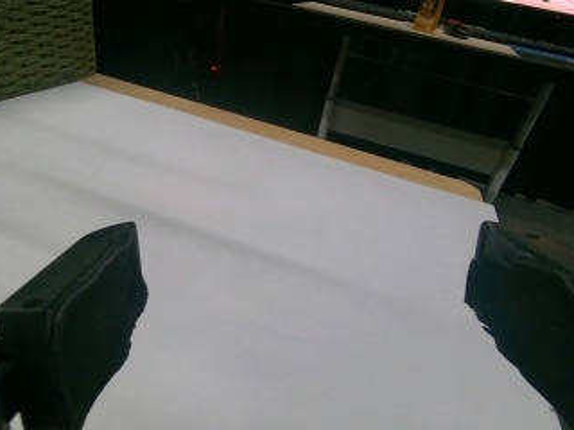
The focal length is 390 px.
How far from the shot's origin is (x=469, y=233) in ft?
1.210

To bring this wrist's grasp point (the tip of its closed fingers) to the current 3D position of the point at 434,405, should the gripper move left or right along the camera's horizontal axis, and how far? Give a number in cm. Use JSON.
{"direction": "right", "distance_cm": 7.4}

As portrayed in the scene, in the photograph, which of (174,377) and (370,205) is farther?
(370,205)

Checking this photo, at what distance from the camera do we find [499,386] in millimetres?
230

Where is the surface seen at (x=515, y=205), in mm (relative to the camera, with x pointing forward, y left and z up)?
(2016, -1156, 50)

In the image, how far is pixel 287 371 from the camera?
0.208 meters

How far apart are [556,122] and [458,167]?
1.913 ft

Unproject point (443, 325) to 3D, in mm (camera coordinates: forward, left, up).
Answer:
(262, -104, -73)

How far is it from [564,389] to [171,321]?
19.1 centimetres

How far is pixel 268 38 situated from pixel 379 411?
176.5 cm

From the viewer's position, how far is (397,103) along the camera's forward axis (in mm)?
1705

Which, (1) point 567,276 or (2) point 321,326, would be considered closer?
(1) point 567,276

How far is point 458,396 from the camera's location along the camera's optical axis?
0.714 ft

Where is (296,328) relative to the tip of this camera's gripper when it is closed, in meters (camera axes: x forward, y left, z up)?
(0.122, -0.002, -0.062)

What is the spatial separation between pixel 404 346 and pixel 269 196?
6.92 inches

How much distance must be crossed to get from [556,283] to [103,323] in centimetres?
8.3

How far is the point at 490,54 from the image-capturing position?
38.67 inches

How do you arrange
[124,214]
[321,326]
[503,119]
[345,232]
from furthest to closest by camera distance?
[503,119]
[345,232]
[124,214]
[321,326]

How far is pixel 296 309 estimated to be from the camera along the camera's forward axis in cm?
24.7

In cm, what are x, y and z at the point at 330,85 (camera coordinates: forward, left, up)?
(167.2, -18.6, 55.5)

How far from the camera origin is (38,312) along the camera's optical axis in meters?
0.055

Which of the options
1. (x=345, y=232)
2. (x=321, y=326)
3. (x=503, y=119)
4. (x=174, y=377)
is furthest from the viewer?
(x=503, y=119)

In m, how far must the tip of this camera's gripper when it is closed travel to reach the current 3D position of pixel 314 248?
0.194

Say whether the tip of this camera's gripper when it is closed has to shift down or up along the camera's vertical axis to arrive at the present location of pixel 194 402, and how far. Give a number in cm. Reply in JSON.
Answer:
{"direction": "down", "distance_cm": 8.3}

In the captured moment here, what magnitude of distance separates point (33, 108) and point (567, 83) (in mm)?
1115

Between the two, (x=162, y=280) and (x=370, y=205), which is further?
(x=370, y=205)

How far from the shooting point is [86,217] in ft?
0.916
